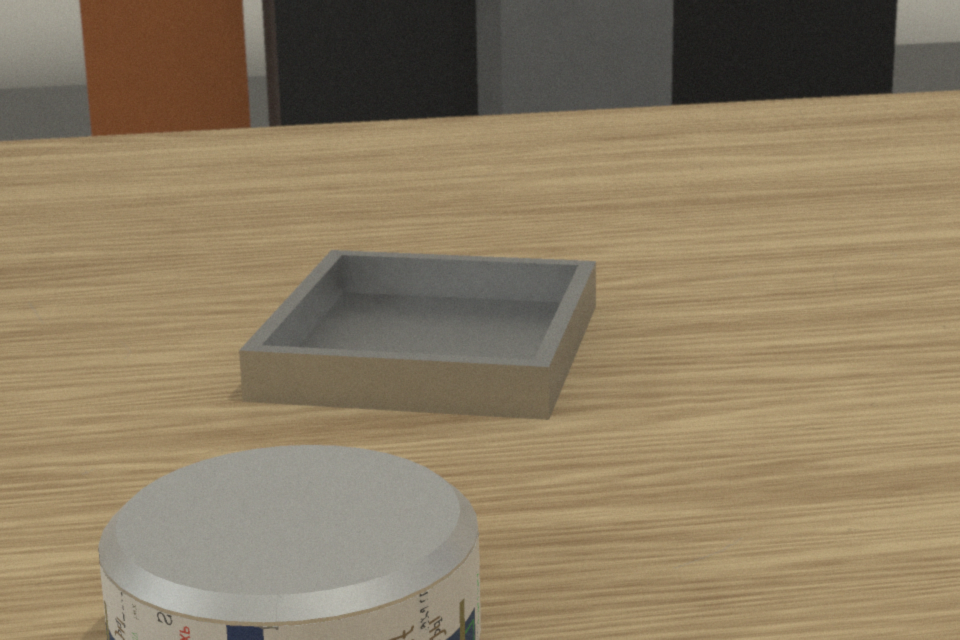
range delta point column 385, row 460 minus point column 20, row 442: -4.1 inches.
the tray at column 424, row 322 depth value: 24.3 inches.
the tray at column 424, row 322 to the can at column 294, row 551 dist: 9.4 inches.
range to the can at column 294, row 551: 15.1 inches.
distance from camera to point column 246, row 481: 16.5 inches.
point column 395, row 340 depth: 23.7 inches.
